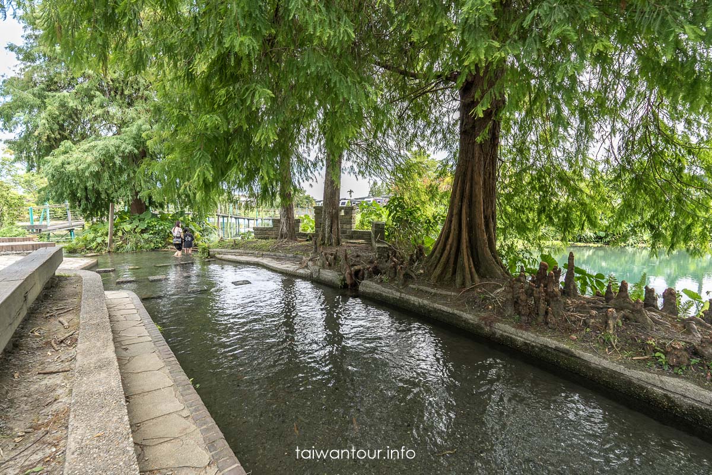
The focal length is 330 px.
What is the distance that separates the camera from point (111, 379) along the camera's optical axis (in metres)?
2.15

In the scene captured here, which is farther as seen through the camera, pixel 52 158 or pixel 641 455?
pixel 52 158

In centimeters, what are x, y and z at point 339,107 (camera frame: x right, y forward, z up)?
(-16, 329, 130)

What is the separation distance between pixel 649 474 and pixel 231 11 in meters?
5.00

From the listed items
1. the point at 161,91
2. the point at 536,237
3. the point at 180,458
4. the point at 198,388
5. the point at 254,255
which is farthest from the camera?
the point at 254,255

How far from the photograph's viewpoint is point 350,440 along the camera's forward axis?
2.79 m

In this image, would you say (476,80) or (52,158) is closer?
(476,80)

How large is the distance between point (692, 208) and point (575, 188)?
197 centimetres

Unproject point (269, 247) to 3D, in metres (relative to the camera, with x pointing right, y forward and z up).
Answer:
(-3.28, 12.41, -0.37)

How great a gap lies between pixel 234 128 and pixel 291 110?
80 centimetres

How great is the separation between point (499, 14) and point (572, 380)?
4.06 meters

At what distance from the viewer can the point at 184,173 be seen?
11.3 ft

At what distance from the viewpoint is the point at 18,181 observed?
27.1 metres

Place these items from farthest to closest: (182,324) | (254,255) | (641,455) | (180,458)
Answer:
(254,255) > (182,324) > (641,455) > (180,458)

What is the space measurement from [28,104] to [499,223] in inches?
714

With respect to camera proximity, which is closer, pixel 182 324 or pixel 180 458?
pixel 180 458

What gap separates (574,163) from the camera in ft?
21.7

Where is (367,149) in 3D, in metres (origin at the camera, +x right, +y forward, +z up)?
(0.37, 10.48, 2.81)

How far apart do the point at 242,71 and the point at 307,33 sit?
2.70 feet

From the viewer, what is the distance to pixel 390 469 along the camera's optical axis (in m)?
2.48

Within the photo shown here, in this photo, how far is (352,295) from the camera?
23.5 ft

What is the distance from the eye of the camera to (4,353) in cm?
272

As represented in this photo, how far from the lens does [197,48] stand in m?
3.42
